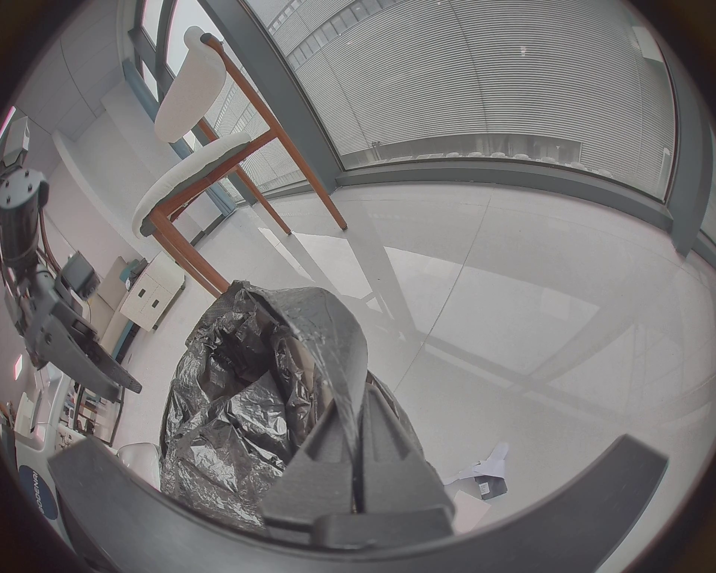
Which sits in front relative to the camera, the point at (414, 153) or the point at (440, 378)?
(A) the point at (440, 378)
(B) the point at (414, 153)
Answer: A
The point at (520, 276) vs the point at (399, 200): is the first one nearer the camera?
(A) No
(B) Yes
Answer: B
Hey, which is nearer the camera, the point at (363, 124) or the point at (490, 310)?
(A) the point at (490, 310)
(B) the point at (363, 124)
Answer: A
